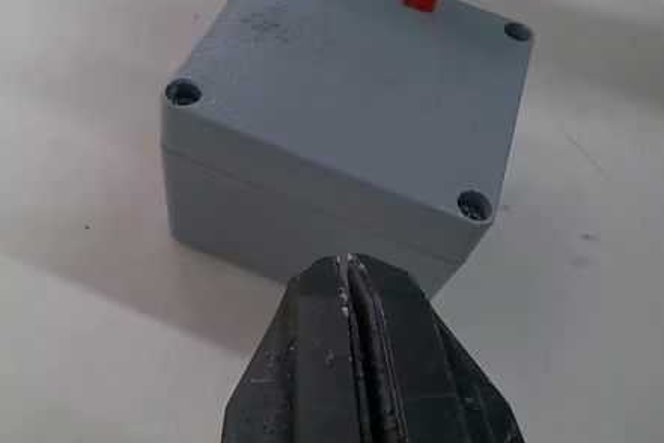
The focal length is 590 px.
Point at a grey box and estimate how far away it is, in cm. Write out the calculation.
Position in the image: (339, 119)
Edge pixels: (178, 71), (501, 188)
Apparent size = √((501 − 178)² + (188 − 71)²) = 344 px
Real size ≈ 7.7 cm
Depth = focal length × real size ÷ apparent size = 590 × 7.7 ÷ 344 = 13.2 cm
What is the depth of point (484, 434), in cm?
6.2
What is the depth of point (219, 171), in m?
0.140
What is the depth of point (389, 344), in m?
0.070
